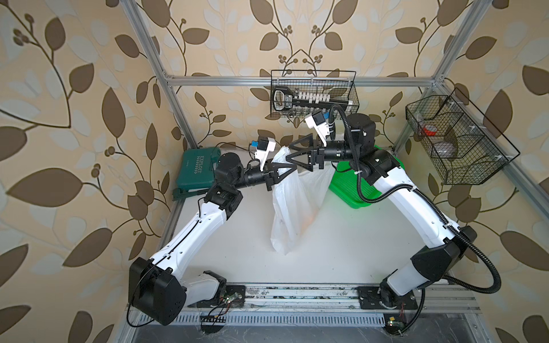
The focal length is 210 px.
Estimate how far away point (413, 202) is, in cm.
45.9
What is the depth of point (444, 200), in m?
0.915
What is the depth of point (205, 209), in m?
0.523
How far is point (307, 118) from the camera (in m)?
0.538
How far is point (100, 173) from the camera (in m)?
0.636
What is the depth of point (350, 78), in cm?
93.5
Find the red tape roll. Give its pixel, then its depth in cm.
(431, 130), 82.8 cm
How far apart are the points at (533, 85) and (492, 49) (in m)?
0.196
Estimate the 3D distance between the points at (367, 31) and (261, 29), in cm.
40.3
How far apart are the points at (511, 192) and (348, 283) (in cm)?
59.1
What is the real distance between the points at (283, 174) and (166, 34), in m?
0.731
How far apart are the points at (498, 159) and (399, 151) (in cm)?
61.9
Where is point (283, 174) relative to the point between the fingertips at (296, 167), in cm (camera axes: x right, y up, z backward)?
-3.9, -2.0, -0.2
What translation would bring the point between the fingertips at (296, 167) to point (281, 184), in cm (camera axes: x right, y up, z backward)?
-4.3, -5.0, -1.3
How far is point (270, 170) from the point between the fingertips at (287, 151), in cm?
7.8
